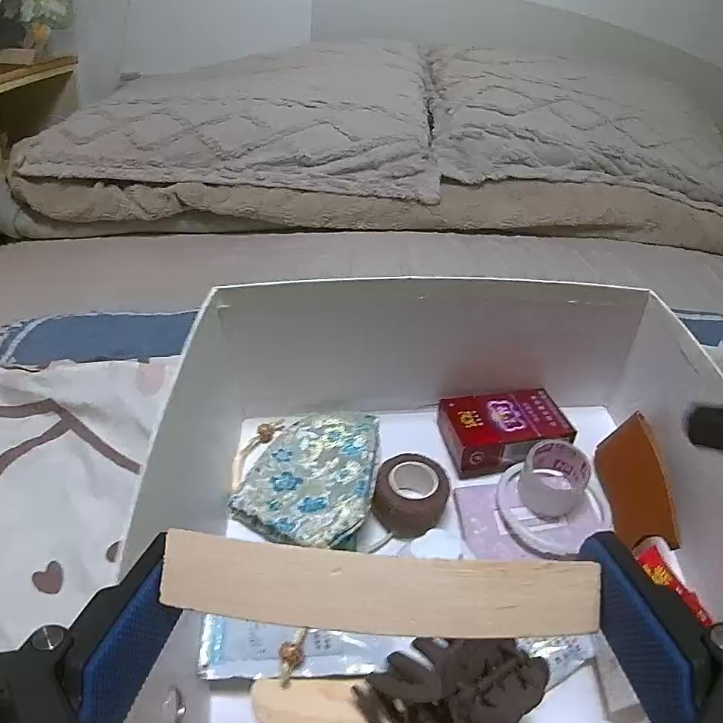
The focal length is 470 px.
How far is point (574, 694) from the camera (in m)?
0.204
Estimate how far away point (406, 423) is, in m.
0.345
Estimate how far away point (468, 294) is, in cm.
29.0
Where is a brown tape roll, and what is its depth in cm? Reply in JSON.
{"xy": [414, 486], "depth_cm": 27.8}
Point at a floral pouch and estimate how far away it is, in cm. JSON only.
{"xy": [307, 493], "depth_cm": 28.1}
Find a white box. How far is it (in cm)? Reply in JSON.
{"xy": [384, 347], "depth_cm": 31.2}
